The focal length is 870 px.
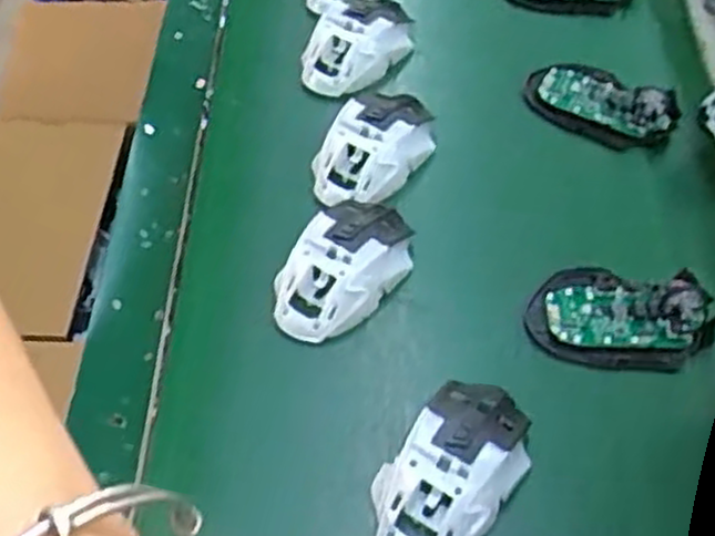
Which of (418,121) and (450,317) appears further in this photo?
(418,121)

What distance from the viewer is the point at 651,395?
540mm

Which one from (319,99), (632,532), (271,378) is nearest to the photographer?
(632,532)

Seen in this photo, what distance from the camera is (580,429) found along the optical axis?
1.794 feet

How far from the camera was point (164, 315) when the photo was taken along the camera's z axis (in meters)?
0.562

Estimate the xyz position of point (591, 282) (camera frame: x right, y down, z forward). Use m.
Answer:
(0.152, 0.010, 0.570)

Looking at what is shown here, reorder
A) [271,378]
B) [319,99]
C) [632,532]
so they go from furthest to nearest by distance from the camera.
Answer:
[319,99], [271,378], [632,532]

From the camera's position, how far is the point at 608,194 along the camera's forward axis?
64.5 cm

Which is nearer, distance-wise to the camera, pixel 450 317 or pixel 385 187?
pixel 450 317

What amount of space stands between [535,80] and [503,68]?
1.10 inches

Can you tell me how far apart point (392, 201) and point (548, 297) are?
13.4 cm

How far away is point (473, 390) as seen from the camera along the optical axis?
1.691 ft

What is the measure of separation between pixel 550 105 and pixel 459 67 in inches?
3.18

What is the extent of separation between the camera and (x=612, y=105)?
0.669 m

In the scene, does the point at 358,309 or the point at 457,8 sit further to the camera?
the point at 457,8

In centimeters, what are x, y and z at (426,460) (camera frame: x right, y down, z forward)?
(3.7, 10.5, 47.3)

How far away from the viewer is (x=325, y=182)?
0.621 metres

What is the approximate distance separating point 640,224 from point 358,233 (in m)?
0.210

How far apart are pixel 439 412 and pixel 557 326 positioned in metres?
0.109

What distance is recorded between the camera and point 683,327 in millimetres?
545

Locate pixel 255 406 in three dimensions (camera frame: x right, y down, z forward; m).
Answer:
(-0.069, 0.095, 0.590)

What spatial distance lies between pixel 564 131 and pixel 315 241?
23.2 centimetres

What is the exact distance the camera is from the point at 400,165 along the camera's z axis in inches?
24.41
